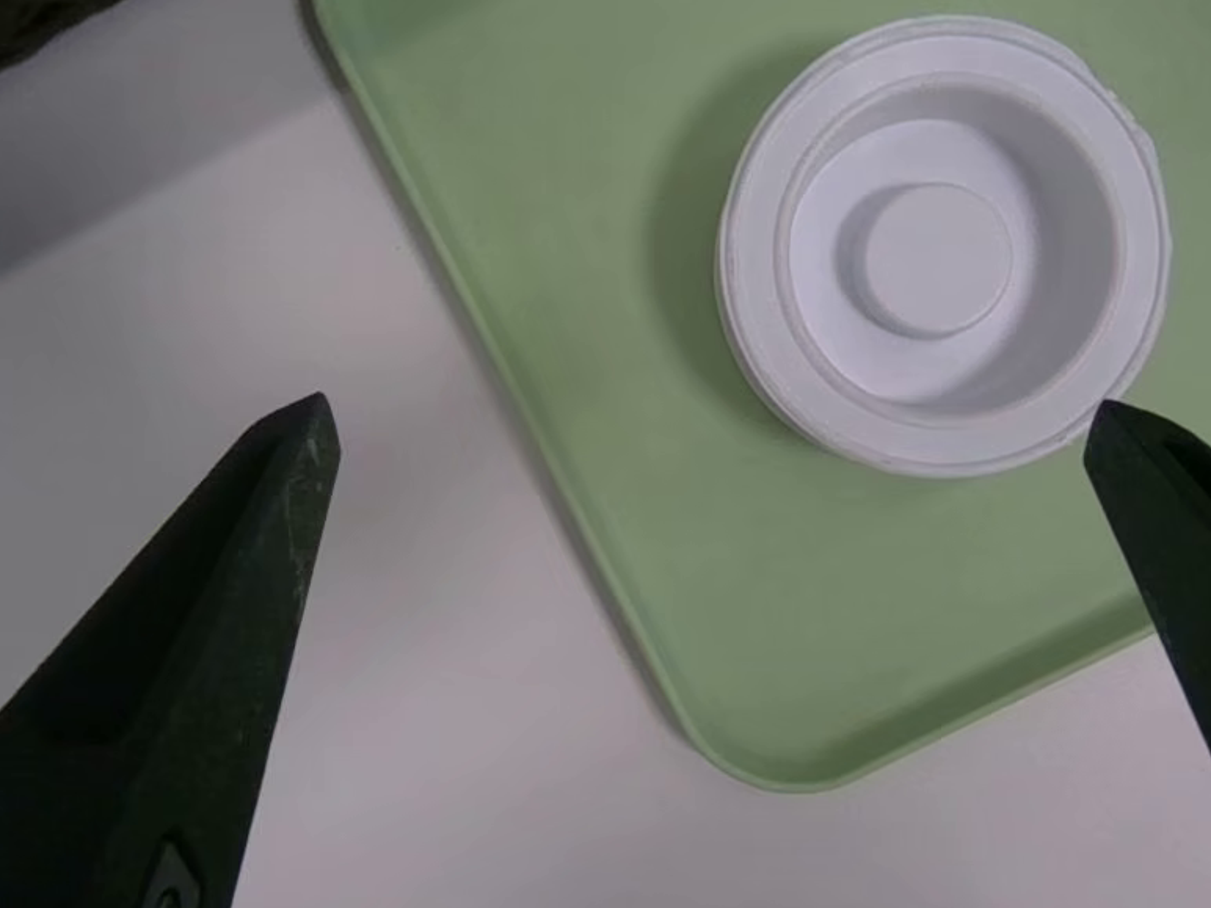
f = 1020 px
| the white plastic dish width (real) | 10.6 centimeters. |
